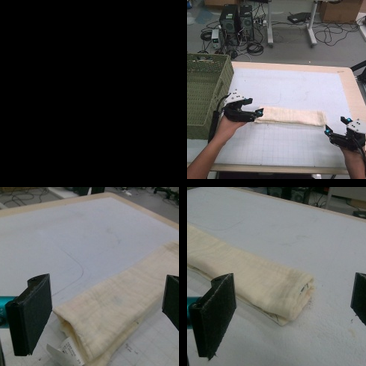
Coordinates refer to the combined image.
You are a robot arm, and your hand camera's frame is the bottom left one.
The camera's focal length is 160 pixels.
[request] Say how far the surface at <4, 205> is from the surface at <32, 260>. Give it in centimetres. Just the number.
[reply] 174.0
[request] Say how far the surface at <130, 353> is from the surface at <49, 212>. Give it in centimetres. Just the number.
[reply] 35.4
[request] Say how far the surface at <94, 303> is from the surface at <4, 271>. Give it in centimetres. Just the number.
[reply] 14.0
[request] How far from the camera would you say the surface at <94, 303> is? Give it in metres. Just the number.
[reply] 0.202
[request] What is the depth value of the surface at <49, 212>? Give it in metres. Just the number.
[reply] 0.394
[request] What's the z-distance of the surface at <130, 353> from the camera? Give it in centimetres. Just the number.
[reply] 18.0
